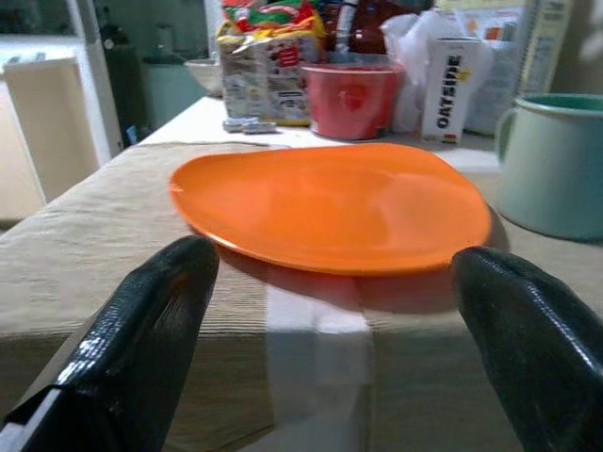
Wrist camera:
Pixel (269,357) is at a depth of 0.177 m.
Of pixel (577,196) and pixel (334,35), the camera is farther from pixel (334,35).
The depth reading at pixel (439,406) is 0.196 m.
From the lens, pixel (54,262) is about 0.219 m away.
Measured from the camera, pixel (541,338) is 0.067 m away.
